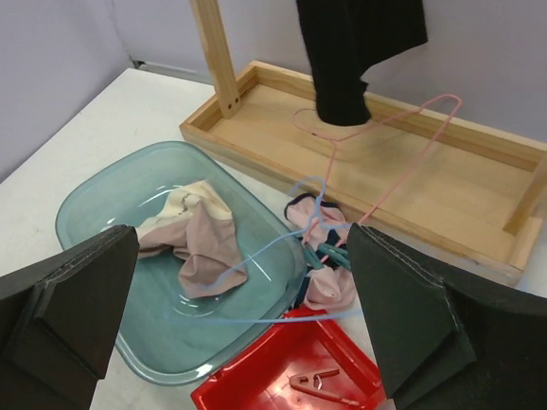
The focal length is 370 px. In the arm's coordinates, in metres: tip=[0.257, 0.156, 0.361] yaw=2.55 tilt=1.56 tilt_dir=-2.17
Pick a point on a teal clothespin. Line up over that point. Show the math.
Teal clothespin: at (337, 254)
Going straight down, the gripper lands at: (295, 397)
Gap right in the picture ≈ 0.071 m
Gap up in the picture ≈ 0.151 m
Picture right, in the arm's axes = (cos(yaw), sin(yaw)) = (cos(2.55), sin(2.55)) = (-0.830, 0.558)
Picture up, in the arm's axes = (-sin(yaw), cos(yaw)) = (-0.558, -0.830)
Move = gap right × picture right + gap up × picture up = 0.071 × (-0.830, 0.558) + 0.151 × (-0.558, -0.830) = (-0.143, -0.086) m
New position = tip + move = (0.257, 0.156) + (-0.143, -0.086) = (0.114, 0.070) m
Length of the move = √((-0.143)² + (-0.086)²) = 0.167 m
Lined up before moving (within 0.02 m)? 0.167 ≥ 0.02, so no
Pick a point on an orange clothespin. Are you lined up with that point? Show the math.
Orange clothespin: at (304, 382)
Going straight down, the gripper lands at: (295, 397)
Gap right in the picture ≈ 0.012 m
Gap up in the picture ≈ 0.016 m
Picture right, in the arm's axes = (cos(yaw), sin(yaw)) = (cos(2.55), sin(2.55)) = (-0.830, 0.558)
Picture up, in the arm's axes = (-sin(yaw), cos(yaw)) = (-0.558, -0.830)
Move = gap right × picture right + gap up × picture up = 0.012 × (-0.830, 0.558) + 0.016 × (-0.558, -0.830) = (-0.019, -0.007) m
New position = tip + move = (0.257, 0.156) + (-0.019, -0.007) = (0.238, 0.149) m
Length of the move = √((-0.019)² + (-0.007)²) = 0.02025 m
Lined up (within 0.02 m)? 0.02025 ≥ 0.02, so no
